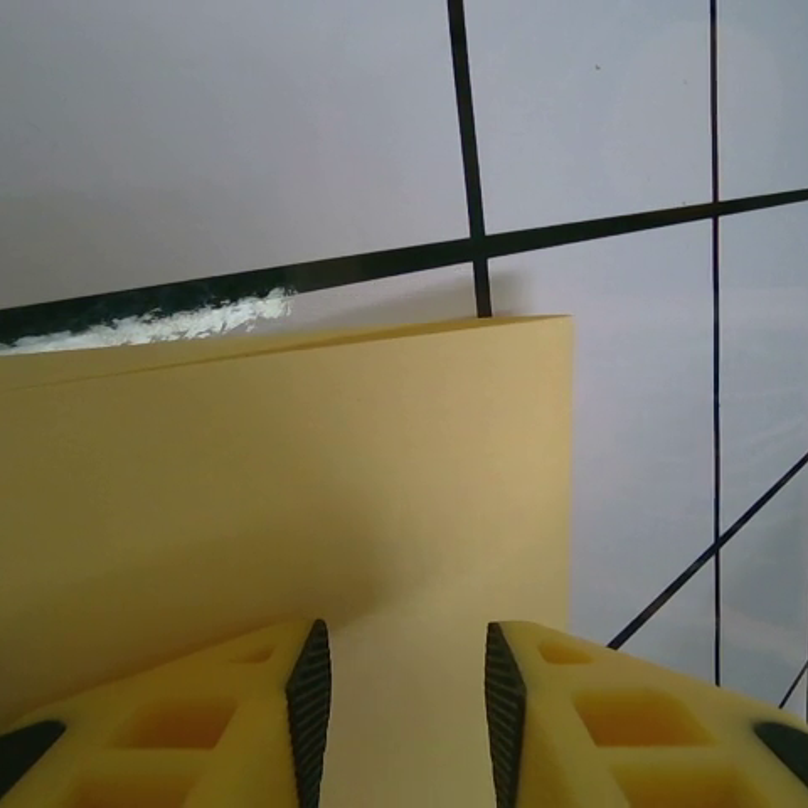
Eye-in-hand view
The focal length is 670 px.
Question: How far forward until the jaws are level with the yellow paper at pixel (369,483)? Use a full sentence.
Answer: Measured along the approach axis, the fingertips are short of the yellow paper at pixel (369,483) by 1.3 cm.

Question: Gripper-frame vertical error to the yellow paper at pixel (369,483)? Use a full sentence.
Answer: In the gripper's frame, the yellow paper at pixel (369,483) sits relative to its pointing line, up or down, at 1.9 cm up.

